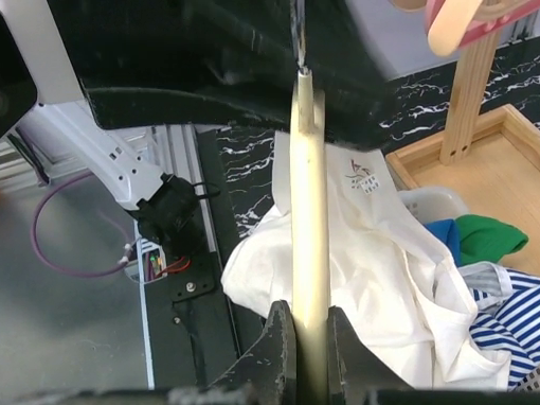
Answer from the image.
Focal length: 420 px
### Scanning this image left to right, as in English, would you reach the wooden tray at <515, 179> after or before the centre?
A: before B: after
B

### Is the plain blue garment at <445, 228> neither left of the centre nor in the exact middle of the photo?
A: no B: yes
B

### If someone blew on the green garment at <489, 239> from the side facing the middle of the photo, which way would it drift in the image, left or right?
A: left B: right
B

